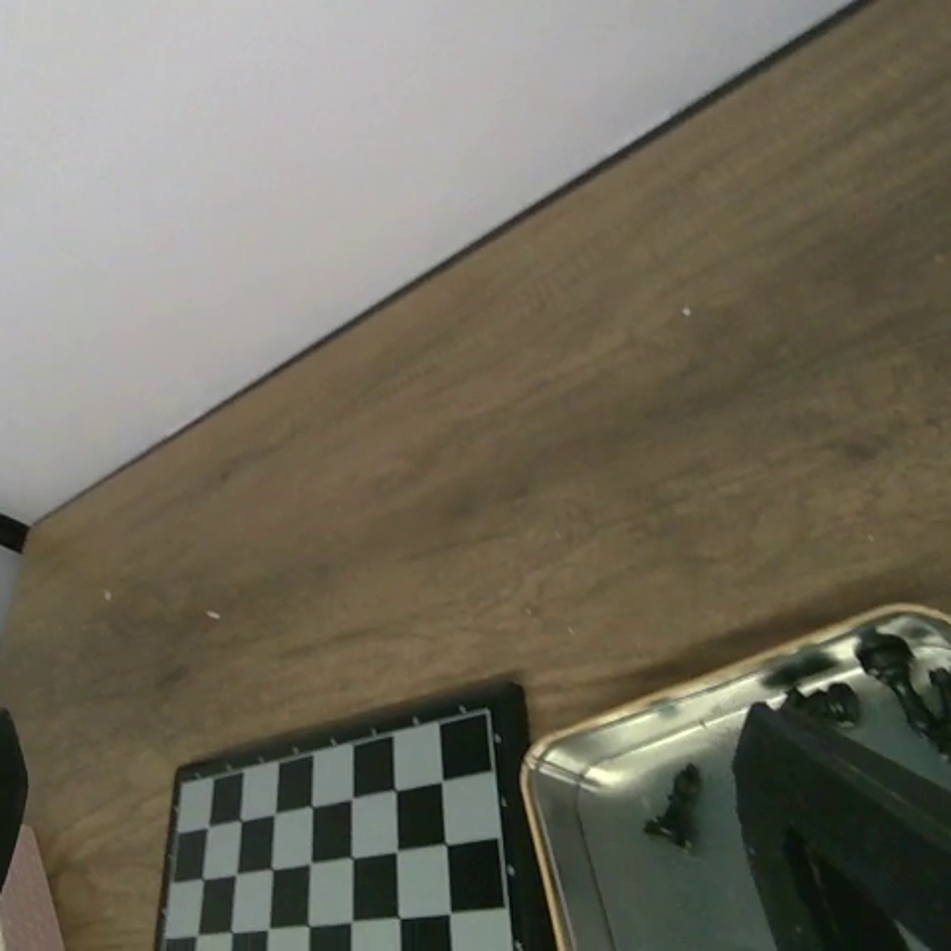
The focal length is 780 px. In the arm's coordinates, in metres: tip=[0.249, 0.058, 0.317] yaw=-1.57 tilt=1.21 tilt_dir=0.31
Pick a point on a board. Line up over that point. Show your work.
Board: at (375, 833)
Spot straight below the gripper: below the image
Gap right in the image ~ -0.229 m
Gap up in the image ~ 0.074 m
Image right, in the arm's axes = (cos(yaw), sin(yaw)) = (cos(-1.57), sin(-1.57)) = (0.001, -1.000)
Image up, in the arm's axes = (-sin(yaw), cos(yaw)) = (1.000, 0.001)
Move = gap right * image right + gap up * image up = -0.229 * (0.001, -1.000) + 0.074 * (1.000, 0.001) = (0.074, 0.229) m
New position = tip + move = (0.249, 0.058) + (0.074, 0.229) = (0.323, 0.287) m
Length of the move = sqrt(0.074**2 + 0.229**2) = 0.241 m
Lined up before moving (within 0.02 m)? 0.241 >= 0.02, so no
